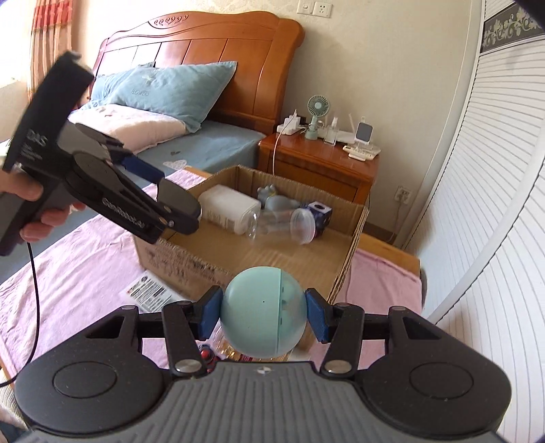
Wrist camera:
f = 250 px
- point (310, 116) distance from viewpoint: 117.3cm
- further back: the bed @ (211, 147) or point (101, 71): Point (101, 71)
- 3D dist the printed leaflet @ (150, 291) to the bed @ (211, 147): 75.6cm
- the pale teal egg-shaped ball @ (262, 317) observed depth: 11.9cm
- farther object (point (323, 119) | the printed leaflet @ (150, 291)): Point (323, 119)
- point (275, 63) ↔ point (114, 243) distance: 105.3cm
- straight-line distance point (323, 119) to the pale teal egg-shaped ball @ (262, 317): 123.6cm
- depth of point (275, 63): 98.1cm
